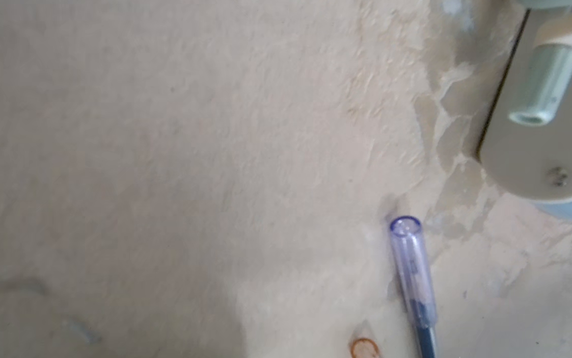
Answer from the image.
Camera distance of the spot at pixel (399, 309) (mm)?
Around 141 millimeters.
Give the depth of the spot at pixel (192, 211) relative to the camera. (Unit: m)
Around 0.078 meters.
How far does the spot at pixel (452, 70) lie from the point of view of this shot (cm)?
Around 12.7 centimeters.
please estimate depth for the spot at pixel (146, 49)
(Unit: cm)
Around 6.5 centimeters.
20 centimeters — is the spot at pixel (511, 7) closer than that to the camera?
Yes.
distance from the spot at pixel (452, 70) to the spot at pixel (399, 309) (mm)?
Around 84 millimeters.
